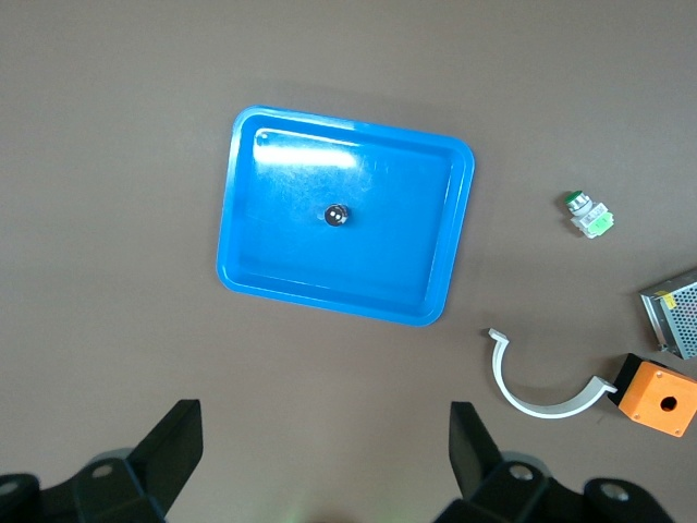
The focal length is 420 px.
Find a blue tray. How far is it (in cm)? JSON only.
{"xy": [381, 266], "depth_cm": 62.1}
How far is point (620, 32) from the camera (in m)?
0.545
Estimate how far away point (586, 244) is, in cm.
59.4
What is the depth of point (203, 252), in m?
0.637
